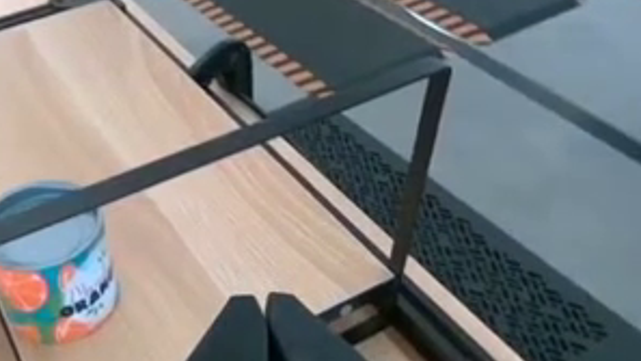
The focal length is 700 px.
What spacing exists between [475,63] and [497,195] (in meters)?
0.655

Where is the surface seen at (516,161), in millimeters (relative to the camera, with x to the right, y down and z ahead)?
(495, -48, 1957)

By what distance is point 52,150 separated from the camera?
0.465 meters

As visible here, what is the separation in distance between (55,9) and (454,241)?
522 millimetres

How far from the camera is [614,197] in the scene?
186.2 cm

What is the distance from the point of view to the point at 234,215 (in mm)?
427

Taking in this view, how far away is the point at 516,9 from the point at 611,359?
2099mm

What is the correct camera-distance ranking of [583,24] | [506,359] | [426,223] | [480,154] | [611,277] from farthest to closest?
[583,24], [480,154], [611,277], [426,223], [506,359]

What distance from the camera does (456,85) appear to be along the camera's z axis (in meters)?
2.243

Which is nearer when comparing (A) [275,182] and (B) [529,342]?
(A) [275,182]

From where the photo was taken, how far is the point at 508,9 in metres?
2.666

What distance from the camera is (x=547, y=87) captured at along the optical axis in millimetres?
2256

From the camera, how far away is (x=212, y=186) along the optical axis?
0.445 metres

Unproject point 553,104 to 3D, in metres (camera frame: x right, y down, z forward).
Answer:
(0.650, -0.214, 2.184)

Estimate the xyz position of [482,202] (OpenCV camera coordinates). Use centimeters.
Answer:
(38.2, 5.5, 182.2)

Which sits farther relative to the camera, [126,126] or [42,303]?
[126,126]

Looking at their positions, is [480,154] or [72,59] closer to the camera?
[72,59]

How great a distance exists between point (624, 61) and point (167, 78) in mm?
2135

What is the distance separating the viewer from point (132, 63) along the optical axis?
1.817ft

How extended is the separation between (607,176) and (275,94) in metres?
0.906

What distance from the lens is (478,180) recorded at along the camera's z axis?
1.883m

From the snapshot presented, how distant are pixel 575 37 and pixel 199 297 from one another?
7.724ft

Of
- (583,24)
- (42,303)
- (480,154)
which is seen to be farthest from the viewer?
(583,24)
